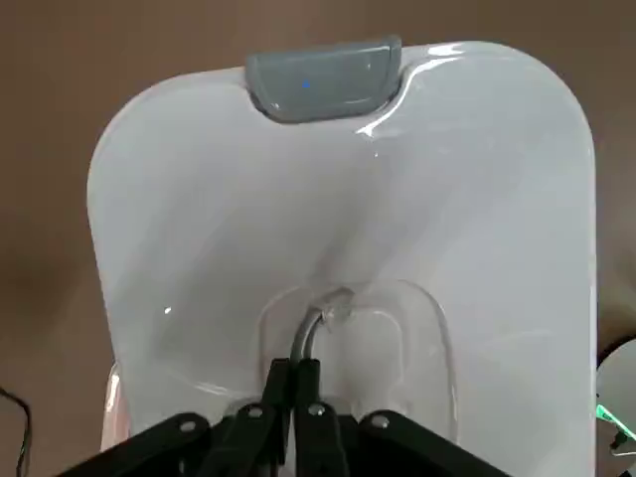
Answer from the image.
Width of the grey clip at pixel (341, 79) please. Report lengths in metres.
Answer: 0.027 m
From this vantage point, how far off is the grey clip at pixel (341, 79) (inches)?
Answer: 6.1 in
